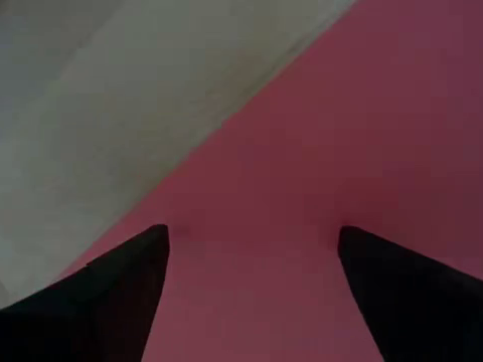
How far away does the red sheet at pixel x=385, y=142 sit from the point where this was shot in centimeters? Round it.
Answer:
10 centimetres
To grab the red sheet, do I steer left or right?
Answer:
right
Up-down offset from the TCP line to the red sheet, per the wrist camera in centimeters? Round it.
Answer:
3 centimetres up
